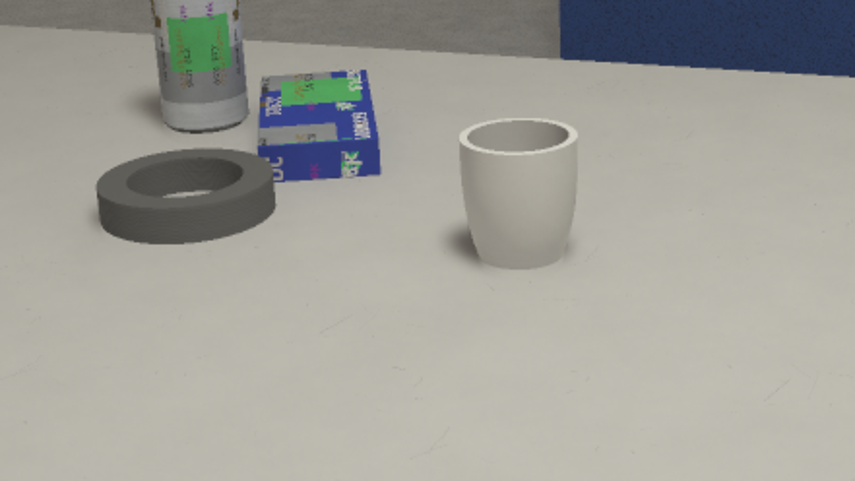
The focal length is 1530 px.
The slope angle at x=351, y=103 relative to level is 0°.
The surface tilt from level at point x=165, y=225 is 90°.
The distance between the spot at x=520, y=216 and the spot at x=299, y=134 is 0.238m.
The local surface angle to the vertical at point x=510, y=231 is 9°.
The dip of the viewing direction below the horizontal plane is 22°.
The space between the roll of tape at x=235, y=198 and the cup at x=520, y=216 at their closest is 0.141m.
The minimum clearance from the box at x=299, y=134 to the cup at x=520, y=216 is 0.138m.
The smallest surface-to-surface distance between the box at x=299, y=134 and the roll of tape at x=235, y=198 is 0.007m.
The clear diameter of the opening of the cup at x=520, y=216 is 0.058m.
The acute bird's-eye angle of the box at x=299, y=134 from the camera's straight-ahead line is 4°.
